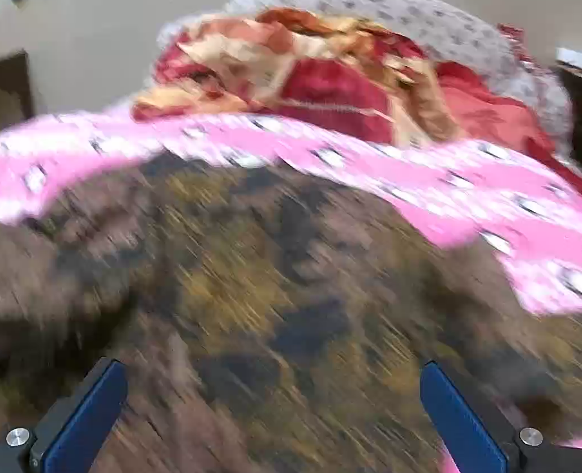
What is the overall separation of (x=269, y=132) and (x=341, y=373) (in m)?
0.37

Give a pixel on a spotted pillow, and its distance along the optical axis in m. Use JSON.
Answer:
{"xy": [407, 13], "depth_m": 0.800}

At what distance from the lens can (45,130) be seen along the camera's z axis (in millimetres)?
431

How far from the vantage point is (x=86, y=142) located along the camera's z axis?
399 mm

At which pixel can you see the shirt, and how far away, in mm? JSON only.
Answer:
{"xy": [265, 291], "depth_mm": 280}

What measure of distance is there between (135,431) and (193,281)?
13.1cm

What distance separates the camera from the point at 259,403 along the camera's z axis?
21.4cm

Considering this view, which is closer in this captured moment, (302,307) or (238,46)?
(302,307)

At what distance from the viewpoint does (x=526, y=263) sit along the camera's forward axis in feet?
1.00

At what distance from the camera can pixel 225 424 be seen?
7.62 inches

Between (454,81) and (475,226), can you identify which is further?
(454,81)

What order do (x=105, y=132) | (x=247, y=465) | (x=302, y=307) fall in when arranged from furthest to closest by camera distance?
(x=105, y=132), (x=302, y=307), (x=247, y=465)

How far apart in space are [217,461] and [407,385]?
138mm

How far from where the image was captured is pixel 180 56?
0.70 m

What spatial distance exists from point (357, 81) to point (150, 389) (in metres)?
0.75

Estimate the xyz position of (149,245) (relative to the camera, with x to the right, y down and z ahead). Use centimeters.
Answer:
(-13.4, 0.7, 31.1)

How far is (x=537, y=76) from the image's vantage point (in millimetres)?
805

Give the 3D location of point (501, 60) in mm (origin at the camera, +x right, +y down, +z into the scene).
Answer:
(631, -532, 804)

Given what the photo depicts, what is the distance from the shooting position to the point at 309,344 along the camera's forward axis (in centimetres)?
24.8
